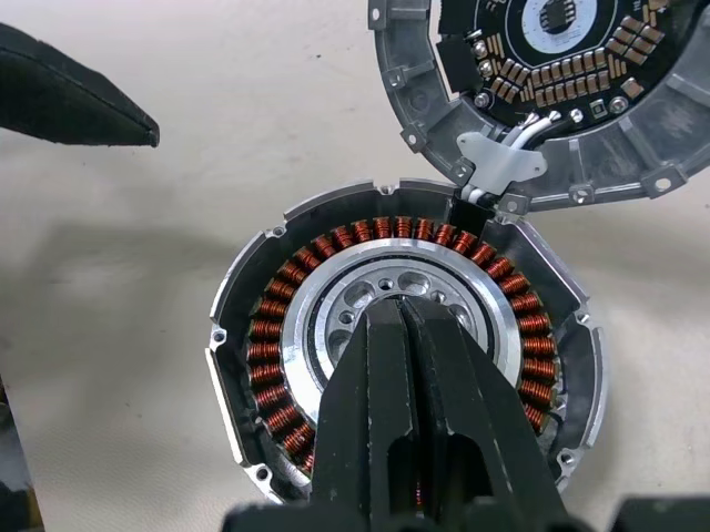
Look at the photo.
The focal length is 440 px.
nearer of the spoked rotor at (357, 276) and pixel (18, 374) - the spoked rotor at (357, 276)
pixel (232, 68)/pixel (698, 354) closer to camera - pixel (698, 354)
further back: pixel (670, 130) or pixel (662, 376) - pixel (662, 376)
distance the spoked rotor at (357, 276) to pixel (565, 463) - 6.4 centimeters
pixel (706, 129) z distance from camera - 9.3 centimeters
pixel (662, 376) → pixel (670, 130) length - 7.4 centimeters
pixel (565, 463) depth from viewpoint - 9.7 centimeters
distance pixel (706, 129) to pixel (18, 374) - 20.4 centimeters
